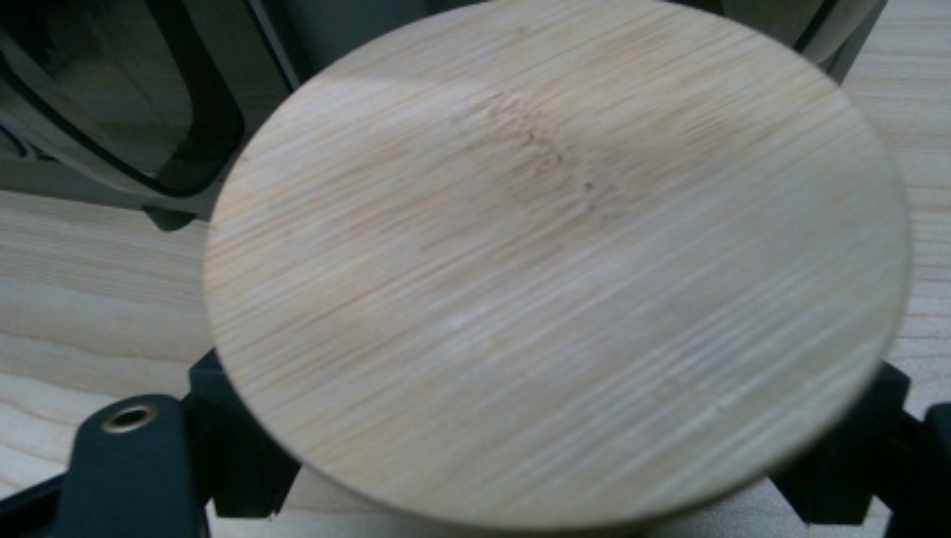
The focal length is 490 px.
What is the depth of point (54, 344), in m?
0.154
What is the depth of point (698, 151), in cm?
4.8
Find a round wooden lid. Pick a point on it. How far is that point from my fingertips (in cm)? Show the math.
Where the fingertips would meet: pixel (513, 297), depth ≈ 11.2 cm
Round wooden lid: pixel (555, 258), depth ≈ 4.3 cm
Ahead = object depth - fingertip depth = 4.3 - 11.2 = -6.9 cm
Right of the fingertips ≈ -0.2 cm
Down from the fingertips ≈ -0.7 cm
Distance = √(ahead² + right² + down²) = √((-6.9)² + (-0.2)² + (-0.7)²) = 6.9 cm
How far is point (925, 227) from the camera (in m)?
0.135
